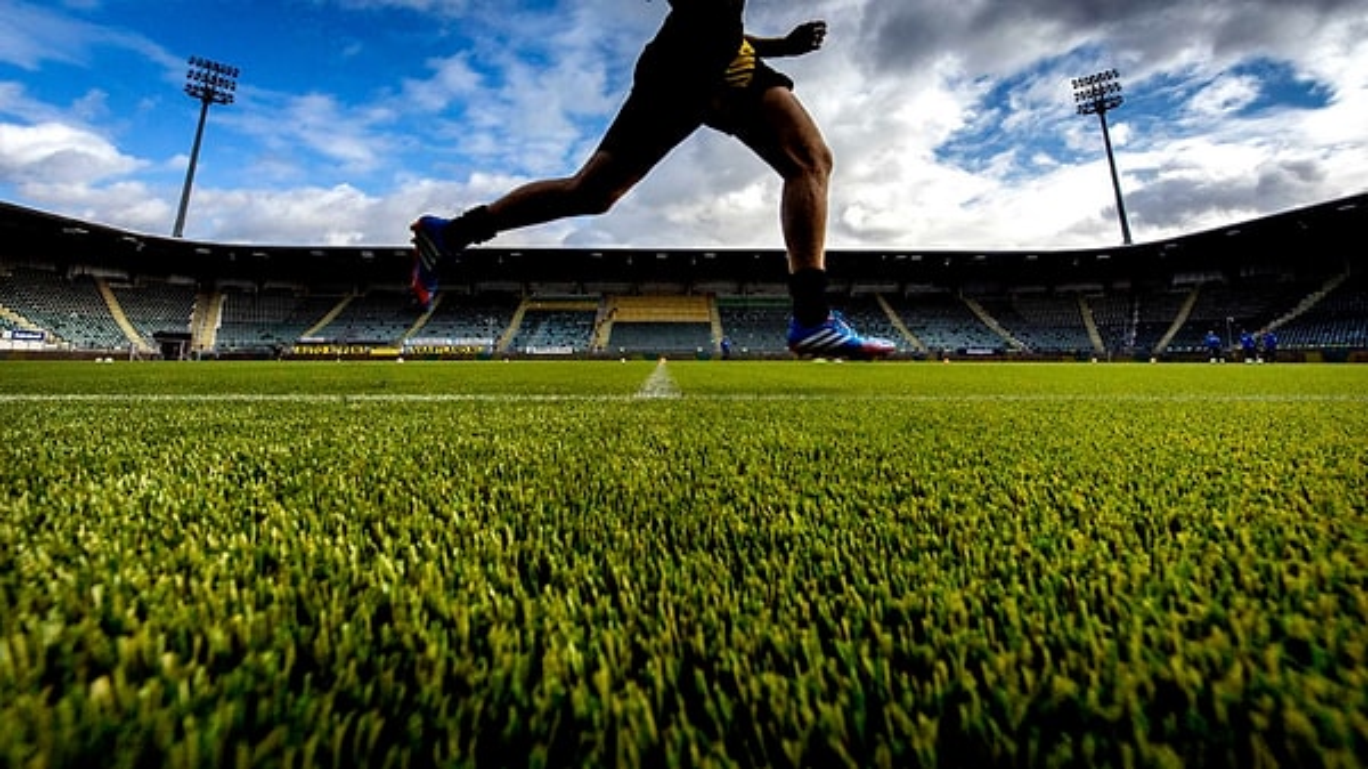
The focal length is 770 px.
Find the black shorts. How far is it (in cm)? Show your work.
Pixel: (682, 115)
Edge pixels: (600, 142), (792, 81)
Size in the image = sqrt((792 - 600)^2 + (142 - 81)^2) = 201 px
Actual size: about 55.0 cm
Distance = focal length * actual size / size in the image = 770 * 55.0 / 201 = 210.7 cm
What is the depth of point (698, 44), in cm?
192.6
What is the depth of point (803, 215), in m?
2.174
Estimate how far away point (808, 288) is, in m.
2.220
